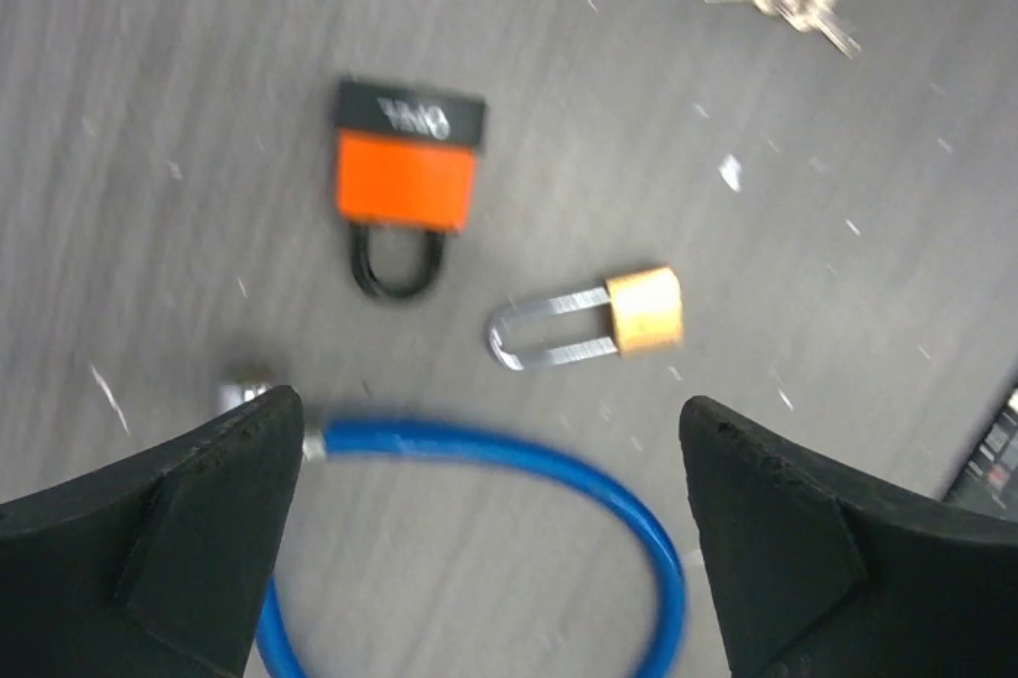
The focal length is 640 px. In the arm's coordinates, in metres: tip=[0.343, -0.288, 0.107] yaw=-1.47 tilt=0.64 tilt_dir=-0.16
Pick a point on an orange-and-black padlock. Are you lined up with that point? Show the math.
Orange-and-black padlock: at (409, 128)
Going straight down, the gripper lands at: (445, 315)
Error right in the picture ≈ -0.012 m
Error up in the picture ≈ 0.066 m
Picture right, in the arm's axes = (cos(yaw), sin(yaw)) = (cos(-1.47), sin(-1.47)) = (0.101, -0.995)
Picture up, in the arm's axes = (-sin(yaw), cos(yaw)) = (0.995, 0.101)
Move = error right * picture right + error up * picture up = -0.012 * (0.101, -0.995) + 0.066 * (0.995, 0.101) = (0.064, 0.019) m
New position = tip + move = (0.343, -0.288) + (0.064, 0.019) = (0.407, -0.269) m
Distance to move = sqrt(0.064^2 + 0.019^2) = 0.067 m
Lined up (within 0.02 m)? 0.067 >= 0.02, so no
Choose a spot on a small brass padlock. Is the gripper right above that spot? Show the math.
Small brass padlock: at (642, 297)
Going straight down, the gripper lands at: (445, 315)
Error right in the picture ≈ 0.073 m
Error up in the picture ≈ 0.007 m
Picture right, in the arm's axes = (cos(yaw), sin(yaw)) = (cos(-1.47), sin(-1.47)) = (0.101, -0.995)
Picture up, in the arm's axes = (-sin(yaw), cos(yaw)) = (0.995, 0.101)
Move = error right * picture right + error up * picture up = 0.073 * (0.101, -0.995) + 0.007 * (0.995, 0.101) = (0.014, -0.072) m
New position = tip + move = (0.343, -0.288) + (0.014, -0.072) = (0.357, -0.360) m
Distance to move = sqrt(0.014^2 + (-0.072)^2) = 0.073 m
Lined up (within 0.02 m)? 0.073 >= 0.02, so no
